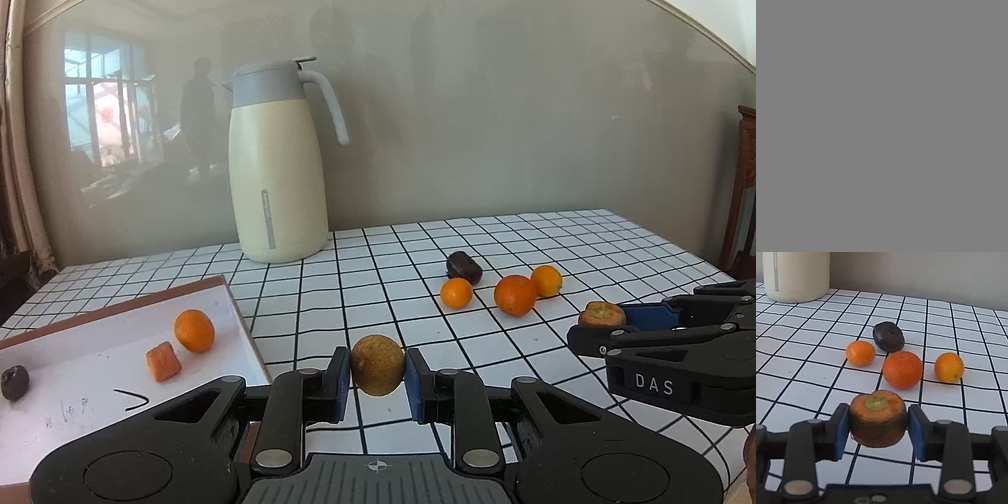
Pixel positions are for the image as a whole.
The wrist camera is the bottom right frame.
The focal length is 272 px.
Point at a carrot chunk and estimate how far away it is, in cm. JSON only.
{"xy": [878, 419], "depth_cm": 13.0}
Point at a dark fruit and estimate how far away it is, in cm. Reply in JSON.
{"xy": [889, 337], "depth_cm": 34.4}
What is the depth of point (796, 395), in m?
0.268
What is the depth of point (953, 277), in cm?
53.9
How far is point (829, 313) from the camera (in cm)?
45.7
